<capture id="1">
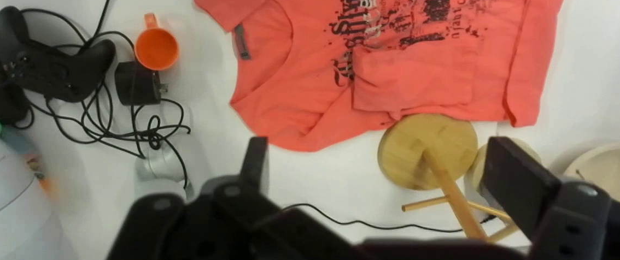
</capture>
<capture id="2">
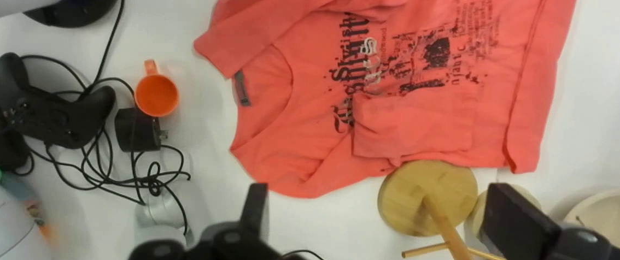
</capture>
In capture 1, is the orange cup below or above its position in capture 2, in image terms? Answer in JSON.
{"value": "above"}
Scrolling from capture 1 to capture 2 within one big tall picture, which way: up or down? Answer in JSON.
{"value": "up"}
